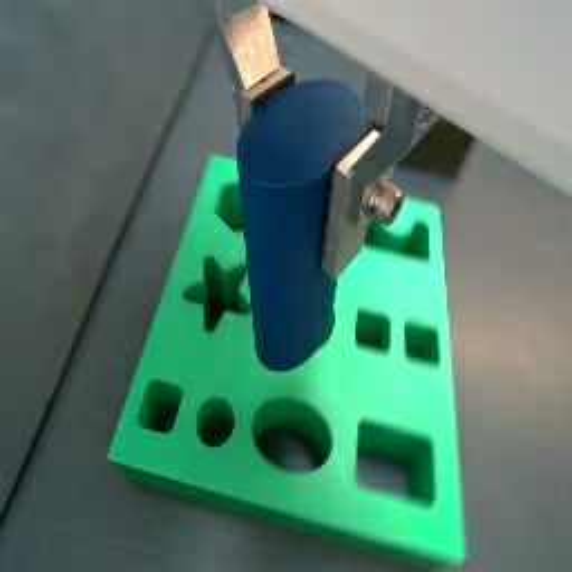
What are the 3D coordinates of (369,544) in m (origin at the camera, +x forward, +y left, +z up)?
(0.228, -0.059, -0.126)

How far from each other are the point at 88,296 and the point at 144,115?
7.37 inches

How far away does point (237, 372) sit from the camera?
257 millimetres

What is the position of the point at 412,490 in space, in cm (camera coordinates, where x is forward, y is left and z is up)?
(26.7, -10.2, -11.7)

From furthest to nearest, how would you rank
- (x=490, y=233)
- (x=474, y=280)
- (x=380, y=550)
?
(x=490, y=233)
(x=474, y=280)
(x=380, y=550)

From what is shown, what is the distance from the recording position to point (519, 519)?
26.9 cm

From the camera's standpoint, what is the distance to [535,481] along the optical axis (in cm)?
28.2

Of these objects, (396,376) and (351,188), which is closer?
(351,188)

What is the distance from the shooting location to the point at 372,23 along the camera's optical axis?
0.071 metres

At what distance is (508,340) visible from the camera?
1.104ft

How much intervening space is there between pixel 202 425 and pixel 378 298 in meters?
0.159

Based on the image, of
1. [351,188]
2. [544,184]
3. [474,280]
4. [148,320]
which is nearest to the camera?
[351,188]

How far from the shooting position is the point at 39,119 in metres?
0.316

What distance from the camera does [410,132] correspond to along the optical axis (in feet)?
0.313

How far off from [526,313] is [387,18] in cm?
36.8

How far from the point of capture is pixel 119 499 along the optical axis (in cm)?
26.2

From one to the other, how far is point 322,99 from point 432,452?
0.650ft

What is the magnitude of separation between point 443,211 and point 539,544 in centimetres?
25.7

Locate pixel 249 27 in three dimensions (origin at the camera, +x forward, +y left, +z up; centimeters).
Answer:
(12.2, 1.1, 6.9)

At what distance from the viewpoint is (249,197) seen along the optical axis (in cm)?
12.2

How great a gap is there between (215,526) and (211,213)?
0.196 metres

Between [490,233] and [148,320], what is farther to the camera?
[490,233]
